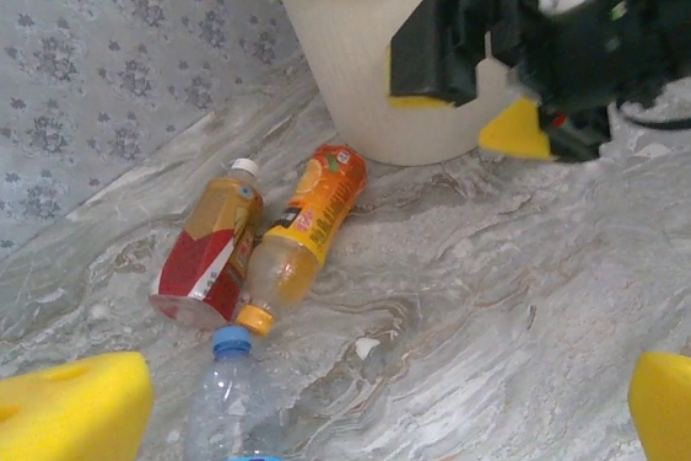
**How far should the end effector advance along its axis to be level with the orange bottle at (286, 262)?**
0.300 m in the pointing direction.

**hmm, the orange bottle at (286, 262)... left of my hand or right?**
Going by the photo, left.

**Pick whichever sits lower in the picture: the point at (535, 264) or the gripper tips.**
In the picture, the gripper tips appear lower than the point at (535, 264).

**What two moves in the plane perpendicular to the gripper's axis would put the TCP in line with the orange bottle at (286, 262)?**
You'd move 0.091 m left and 0.169 m down.

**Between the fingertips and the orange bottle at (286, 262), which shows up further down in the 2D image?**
In the 2D image, the fingertips appear further down.

